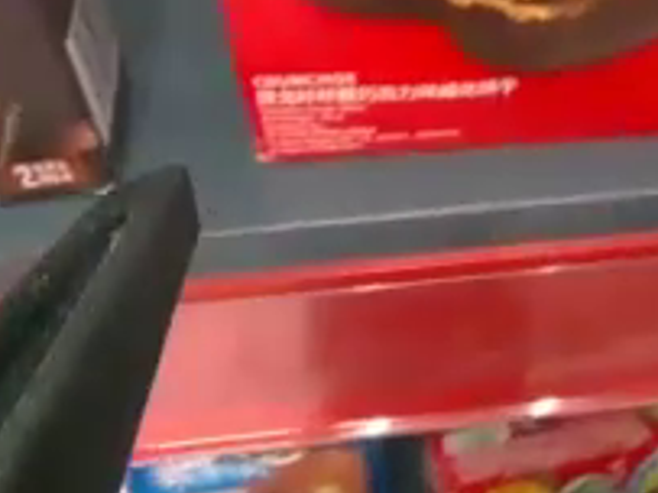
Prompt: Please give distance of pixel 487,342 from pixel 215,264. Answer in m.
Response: approx 0.059 metres

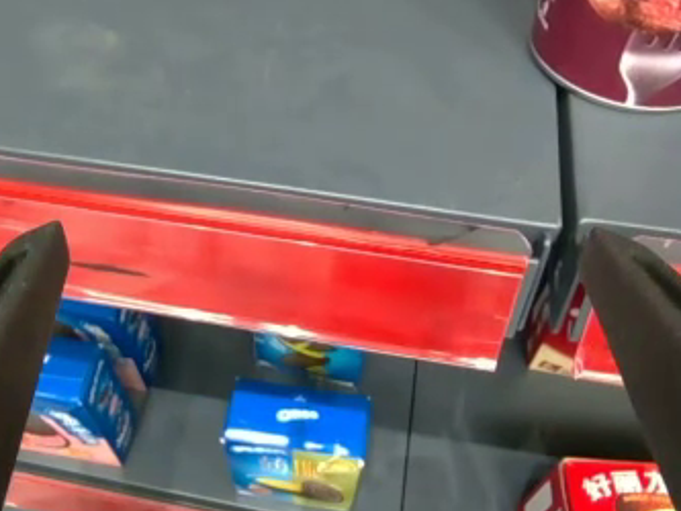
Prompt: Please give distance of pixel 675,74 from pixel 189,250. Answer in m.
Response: approx 0.161 metres

